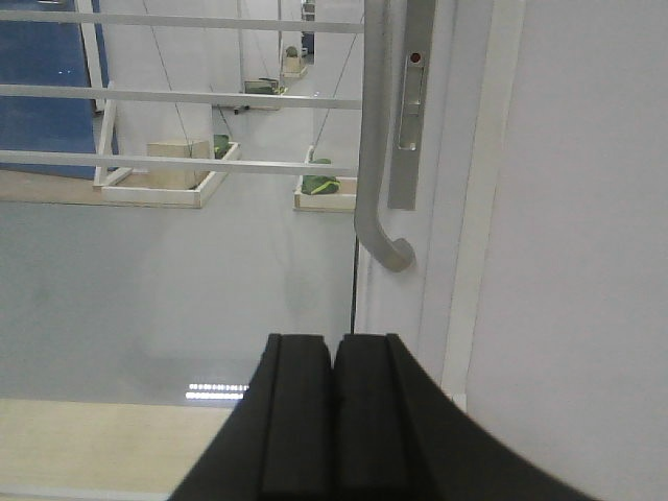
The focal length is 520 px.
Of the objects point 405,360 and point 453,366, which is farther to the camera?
point 453,366

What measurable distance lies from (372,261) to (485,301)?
0.454 feet

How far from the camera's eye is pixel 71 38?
1.589ft

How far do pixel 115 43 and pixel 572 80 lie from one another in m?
0.426

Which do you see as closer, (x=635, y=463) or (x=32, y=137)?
(x=32, y=137)

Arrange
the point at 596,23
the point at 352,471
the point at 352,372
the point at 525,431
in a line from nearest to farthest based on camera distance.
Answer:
the point at 352,471
the point at 352,372
the point at 596,23
the point at 525,431

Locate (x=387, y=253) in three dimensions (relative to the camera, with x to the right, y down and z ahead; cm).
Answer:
(4.9, 1.8, 50.0)

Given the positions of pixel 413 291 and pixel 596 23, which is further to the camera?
pixel 413 291

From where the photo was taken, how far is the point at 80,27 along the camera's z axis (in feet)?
1.575

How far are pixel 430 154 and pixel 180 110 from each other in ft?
0.813

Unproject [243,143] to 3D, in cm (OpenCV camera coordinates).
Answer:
(-9.3, -9.1, 51.7)

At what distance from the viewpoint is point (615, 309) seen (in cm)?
58.8

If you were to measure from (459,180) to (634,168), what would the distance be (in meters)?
0.175

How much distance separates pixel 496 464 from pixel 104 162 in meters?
0.532

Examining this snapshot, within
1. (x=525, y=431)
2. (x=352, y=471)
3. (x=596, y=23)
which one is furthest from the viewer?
(x=525, y=431)

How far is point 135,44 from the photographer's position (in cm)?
48.4

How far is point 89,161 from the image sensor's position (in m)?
0.527

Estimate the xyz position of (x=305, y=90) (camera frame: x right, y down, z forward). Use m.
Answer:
(-0.030, -0.138, 0.496)

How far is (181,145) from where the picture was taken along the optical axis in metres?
0.519

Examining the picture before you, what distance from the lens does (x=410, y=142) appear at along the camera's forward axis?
0.504 m

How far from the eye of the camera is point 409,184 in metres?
0.519

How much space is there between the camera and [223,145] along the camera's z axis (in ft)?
1.697
